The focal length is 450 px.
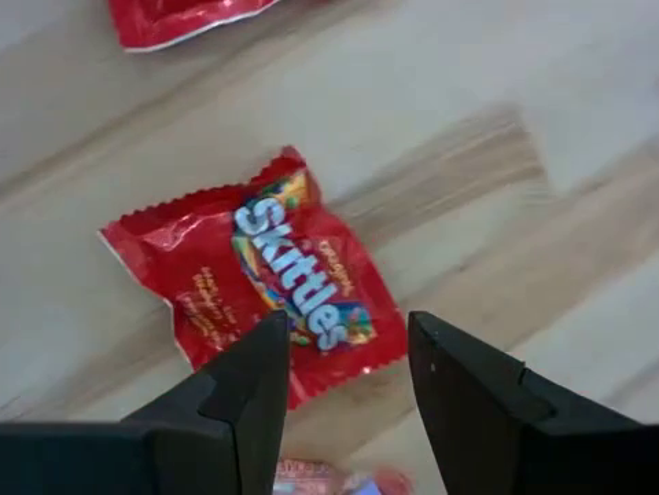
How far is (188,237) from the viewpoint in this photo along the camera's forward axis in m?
0.129

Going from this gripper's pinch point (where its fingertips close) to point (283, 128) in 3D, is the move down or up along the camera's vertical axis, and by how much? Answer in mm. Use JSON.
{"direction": "up", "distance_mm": 58}

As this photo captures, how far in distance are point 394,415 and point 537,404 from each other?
0.114 meters

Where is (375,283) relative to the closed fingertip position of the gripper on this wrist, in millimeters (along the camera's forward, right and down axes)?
(36, 10, -8)

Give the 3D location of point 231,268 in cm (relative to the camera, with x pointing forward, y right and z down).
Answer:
(13.3, -3.0, 0.6)

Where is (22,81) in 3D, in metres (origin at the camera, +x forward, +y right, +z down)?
(0.124, -0.089, -0.048)

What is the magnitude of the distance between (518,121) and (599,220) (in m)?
0.052

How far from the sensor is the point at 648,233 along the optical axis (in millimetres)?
181

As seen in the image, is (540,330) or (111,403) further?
(540,330)

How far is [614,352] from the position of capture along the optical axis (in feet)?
0.614

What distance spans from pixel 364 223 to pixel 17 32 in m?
0.118

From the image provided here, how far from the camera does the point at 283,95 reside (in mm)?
141

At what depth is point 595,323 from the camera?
18.3cm

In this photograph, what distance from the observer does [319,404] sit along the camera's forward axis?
16.2 cm

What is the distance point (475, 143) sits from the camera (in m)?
0.158

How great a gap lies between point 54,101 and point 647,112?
205mm

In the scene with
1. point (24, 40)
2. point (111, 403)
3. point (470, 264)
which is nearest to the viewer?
point (24, 40)

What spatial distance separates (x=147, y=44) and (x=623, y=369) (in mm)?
216

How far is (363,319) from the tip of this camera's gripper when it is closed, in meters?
0.035

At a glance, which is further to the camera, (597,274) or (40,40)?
(597,274)

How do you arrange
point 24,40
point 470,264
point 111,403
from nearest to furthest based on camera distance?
point 24,40, point 111,403, point 470,264

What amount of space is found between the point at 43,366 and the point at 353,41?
0.475 feet

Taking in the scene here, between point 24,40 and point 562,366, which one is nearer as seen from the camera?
point 24,40

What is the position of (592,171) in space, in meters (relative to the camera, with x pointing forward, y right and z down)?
(0.171, 0.099, -0.029)

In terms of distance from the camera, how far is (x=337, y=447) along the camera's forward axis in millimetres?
167

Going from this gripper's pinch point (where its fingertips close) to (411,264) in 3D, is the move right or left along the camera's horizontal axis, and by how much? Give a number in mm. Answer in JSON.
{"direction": "right", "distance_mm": 24}

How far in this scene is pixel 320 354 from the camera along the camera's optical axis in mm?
144
